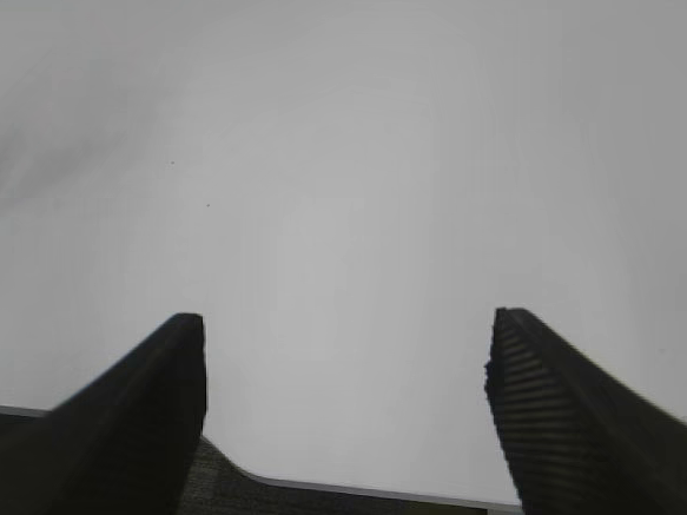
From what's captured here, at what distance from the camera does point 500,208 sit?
43.9 cm

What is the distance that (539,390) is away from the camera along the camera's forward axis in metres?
0.10

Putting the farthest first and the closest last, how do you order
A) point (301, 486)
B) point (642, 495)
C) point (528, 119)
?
point (528, 119)
point (301, 486)
point (642, 495)

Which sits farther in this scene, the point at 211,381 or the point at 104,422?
the point at 211,381

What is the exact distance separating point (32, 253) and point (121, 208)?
0.07 metres

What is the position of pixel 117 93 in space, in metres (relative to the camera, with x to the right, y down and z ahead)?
(-0.200, -0.145, 0.513)

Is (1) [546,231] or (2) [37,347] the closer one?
(2) [37,347]

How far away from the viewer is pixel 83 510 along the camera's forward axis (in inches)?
2.78

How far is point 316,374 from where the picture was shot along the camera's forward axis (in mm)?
370

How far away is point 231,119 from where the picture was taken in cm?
49.5

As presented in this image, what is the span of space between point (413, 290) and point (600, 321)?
12.5 centimetres

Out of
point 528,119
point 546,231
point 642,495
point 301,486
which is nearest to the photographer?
point 642,495

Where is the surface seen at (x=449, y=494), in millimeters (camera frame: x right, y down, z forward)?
(59, 132, 330)

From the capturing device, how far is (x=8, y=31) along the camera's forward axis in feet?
1.84

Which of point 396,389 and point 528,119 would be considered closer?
point 396,389

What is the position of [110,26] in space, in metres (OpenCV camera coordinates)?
(-0.227, -0.226, 0.565)

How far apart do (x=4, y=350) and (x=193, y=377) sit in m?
0.33

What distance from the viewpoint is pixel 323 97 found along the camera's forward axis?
20.06 inches

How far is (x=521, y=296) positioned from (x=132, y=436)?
347mm

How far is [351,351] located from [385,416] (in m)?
0.05

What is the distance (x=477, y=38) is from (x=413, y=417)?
0.38 meters

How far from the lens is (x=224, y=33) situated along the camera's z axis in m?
0.56

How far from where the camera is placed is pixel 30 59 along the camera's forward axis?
1.767ft
